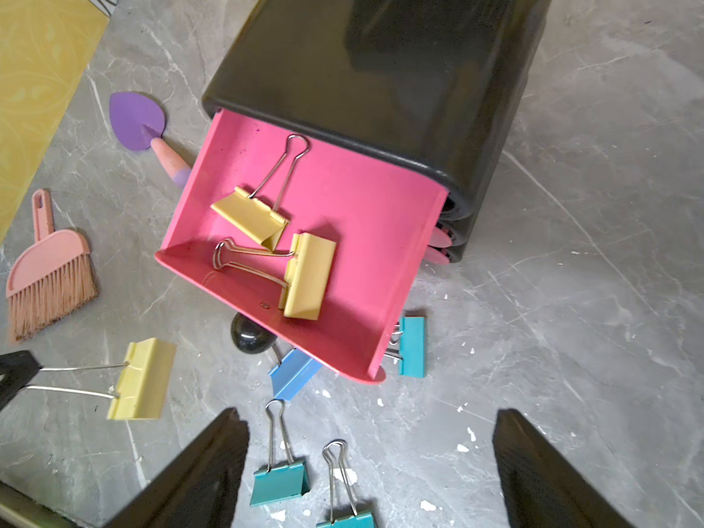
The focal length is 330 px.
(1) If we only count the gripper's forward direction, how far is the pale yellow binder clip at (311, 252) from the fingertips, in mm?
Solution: 122
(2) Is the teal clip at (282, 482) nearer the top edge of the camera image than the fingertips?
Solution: no
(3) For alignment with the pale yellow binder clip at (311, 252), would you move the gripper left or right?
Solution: left
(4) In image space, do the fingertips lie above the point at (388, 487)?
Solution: yes
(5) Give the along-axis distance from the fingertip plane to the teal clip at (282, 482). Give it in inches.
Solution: 4.3
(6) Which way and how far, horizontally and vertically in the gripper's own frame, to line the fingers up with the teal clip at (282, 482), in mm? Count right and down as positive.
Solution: [-76, 228]
